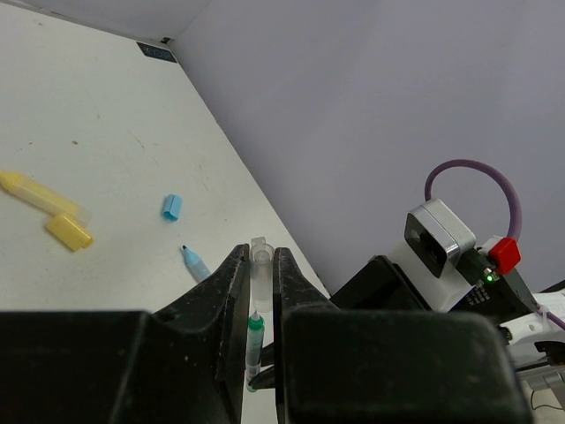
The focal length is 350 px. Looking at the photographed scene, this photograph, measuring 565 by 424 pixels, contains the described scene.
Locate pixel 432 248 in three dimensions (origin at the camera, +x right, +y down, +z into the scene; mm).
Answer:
(105, 22, 232)

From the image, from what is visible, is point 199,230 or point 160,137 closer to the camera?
point 199,230

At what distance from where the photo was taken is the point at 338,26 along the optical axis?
70.6cm

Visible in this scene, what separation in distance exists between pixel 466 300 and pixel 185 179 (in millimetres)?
453

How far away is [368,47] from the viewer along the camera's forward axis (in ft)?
2.285

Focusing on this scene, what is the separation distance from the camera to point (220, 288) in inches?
3.76

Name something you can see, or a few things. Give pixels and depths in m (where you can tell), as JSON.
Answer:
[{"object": "light blue pen", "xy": [197, 262], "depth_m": 0.491}, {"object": "clear pen cap", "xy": [260, 272]}, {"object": "yellow marker", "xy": [34, 194], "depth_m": 0.350}, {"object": "blue cap", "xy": [171, 207], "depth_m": 0.502}]

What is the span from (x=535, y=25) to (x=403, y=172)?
331mm

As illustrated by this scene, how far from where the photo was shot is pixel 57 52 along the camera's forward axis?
0.492 m

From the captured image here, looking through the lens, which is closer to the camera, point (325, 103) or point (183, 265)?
point (183, 265)

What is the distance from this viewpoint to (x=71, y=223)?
0.358 meters

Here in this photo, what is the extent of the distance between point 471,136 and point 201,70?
2.018ft

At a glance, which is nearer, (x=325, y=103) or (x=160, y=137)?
(x=160, y=137)

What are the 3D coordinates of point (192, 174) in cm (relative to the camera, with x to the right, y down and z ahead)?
(-14.7, -7.2, 60.9)

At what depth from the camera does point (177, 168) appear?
58.4cm

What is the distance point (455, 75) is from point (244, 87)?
1.447 ft

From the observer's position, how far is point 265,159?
0.832 m

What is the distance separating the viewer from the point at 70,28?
1.767 ft
